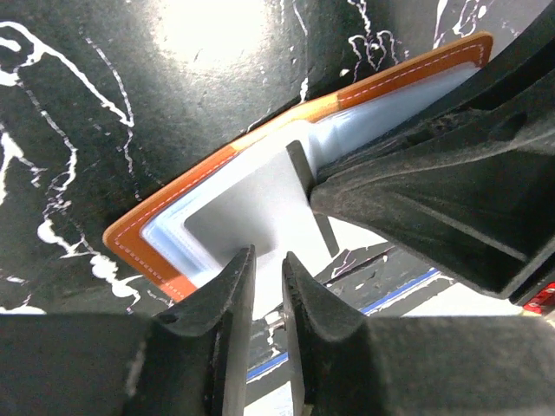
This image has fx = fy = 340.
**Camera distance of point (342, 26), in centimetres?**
The camera is 11.9 cm from point (342, 26).

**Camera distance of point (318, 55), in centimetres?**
The camera is 12.1 cm from point (318, 55).

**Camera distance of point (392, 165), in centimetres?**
The camera is 11.4 cm from point (392, 165).

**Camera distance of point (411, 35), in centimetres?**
The camera is 13.5 cm from point (411, 35).

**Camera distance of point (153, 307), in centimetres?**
The camera is 16.1 cm from point (153, 307).

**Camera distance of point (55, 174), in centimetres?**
The camera is 10.3 cm from point (55, 174).

